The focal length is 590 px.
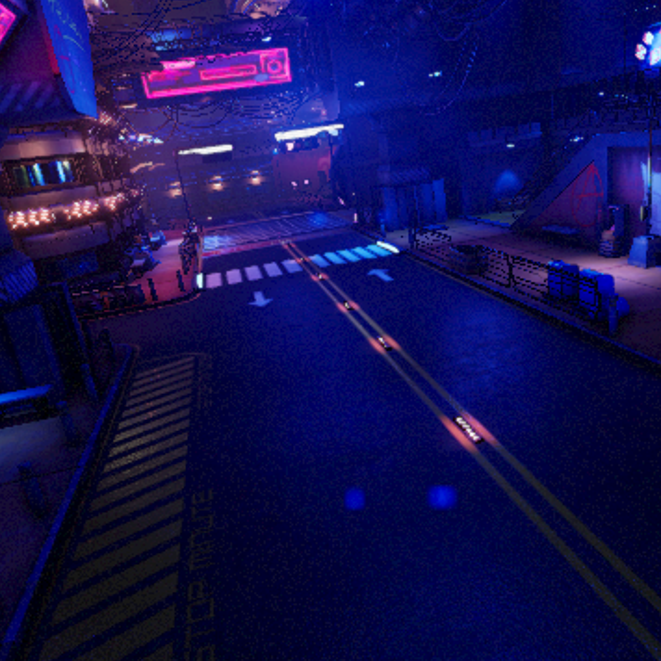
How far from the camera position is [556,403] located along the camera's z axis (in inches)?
490

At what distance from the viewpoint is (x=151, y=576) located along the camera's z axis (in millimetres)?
9345

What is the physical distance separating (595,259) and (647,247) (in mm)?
2677

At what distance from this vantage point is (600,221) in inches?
915

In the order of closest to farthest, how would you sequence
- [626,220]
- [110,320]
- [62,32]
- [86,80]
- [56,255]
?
[62,32] < [86,80] < [626,220] < [110,320] < [56,255]

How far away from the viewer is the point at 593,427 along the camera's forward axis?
36.9 ft

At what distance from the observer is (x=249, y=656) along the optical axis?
7.49 metres

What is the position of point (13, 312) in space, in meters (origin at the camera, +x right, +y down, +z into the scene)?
(-8.17, -0.44, 16.14)

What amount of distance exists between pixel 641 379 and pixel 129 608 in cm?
1110

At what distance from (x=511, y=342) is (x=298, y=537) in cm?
926

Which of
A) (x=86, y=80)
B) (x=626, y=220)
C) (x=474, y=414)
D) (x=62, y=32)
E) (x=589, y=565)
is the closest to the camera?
(x=589, y=565)

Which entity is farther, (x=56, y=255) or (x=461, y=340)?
(x=56, y=255)

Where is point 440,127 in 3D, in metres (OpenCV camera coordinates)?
(7.40, -13.31, 38.71)

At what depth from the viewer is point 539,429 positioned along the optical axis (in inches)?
454

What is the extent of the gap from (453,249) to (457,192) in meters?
15.0

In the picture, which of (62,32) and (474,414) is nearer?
(474,414)

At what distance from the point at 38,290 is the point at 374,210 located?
2579 centimetres

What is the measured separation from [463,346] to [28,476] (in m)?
11.0

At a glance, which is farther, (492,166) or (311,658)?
(492,166)

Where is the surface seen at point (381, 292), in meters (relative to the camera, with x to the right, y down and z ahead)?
(2.17, -1.53, 24.01)

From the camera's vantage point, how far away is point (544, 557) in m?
8.16

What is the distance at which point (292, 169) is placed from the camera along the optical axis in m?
77.5

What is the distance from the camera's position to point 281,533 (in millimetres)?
9788
